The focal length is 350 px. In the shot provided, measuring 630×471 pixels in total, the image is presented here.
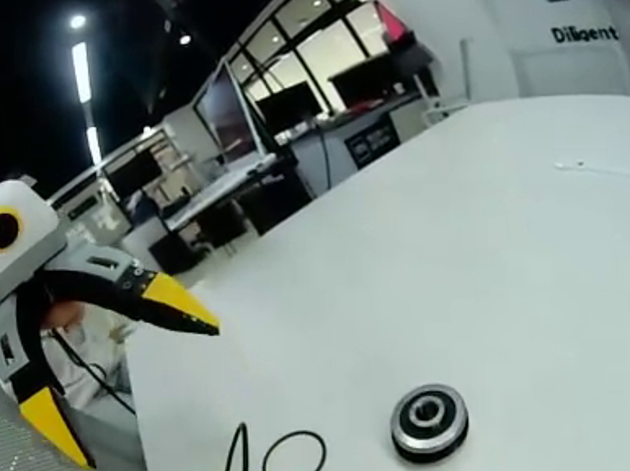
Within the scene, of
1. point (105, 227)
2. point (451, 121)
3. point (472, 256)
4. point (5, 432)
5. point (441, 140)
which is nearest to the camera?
point (5, 432)

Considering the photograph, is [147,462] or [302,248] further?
[302,248]

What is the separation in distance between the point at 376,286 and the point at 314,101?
2.341 metres

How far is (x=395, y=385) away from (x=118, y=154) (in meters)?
4.782

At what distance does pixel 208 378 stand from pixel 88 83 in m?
3.088

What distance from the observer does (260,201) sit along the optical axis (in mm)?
2291

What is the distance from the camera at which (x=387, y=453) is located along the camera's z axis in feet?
0.526

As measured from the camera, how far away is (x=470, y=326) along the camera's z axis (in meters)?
0.224

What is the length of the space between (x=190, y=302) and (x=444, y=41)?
2.184m

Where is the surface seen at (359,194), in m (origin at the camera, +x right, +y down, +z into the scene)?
(0.080, -0.073, 0.603)

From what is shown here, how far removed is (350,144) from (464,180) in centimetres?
152.2

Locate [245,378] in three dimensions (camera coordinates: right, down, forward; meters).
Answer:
(-0.058, 0.123, 0.273)

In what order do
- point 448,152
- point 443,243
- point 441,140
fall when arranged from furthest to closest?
point 441,140
point 448,152
point 443,243

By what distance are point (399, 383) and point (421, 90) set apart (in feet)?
7.352

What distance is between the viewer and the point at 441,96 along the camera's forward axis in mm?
1997

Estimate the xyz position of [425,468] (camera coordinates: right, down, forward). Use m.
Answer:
(0.064, 0.114, 0.143)

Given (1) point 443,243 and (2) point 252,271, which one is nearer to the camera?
(1) point 443,243

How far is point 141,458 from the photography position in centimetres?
23.8

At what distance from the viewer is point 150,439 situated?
238 mm

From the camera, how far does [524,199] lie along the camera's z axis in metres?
0.348

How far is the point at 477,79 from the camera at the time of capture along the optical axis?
4.892 feet

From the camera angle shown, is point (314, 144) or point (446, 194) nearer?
point (446, 194)

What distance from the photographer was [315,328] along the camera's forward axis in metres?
0.302
